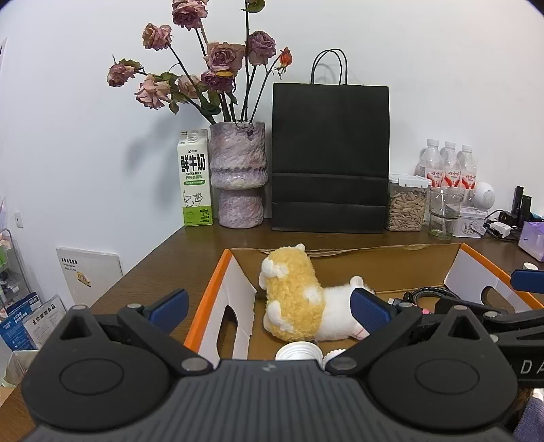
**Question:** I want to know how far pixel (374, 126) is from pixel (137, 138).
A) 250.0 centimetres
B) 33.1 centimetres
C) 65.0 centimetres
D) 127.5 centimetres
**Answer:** C) 65.0 centimetres

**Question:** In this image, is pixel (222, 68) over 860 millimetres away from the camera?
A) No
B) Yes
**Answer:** A) No

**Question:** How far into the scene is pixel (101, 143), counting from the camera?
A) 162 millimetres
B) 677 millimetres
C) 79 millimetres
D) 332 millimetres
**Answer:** B) 677 millimetres

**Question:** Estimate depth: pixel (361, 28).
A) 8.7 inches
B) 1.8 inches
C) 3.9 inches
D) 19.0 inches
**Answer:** D) 19.0 inches

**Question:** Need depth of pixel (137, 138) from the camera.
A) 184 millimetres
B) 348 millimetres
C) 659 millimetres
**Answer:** C) 659 millimetres

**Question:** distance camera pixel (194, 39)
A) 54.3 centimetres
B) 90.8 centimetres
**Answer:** A) 54.3 centimetres

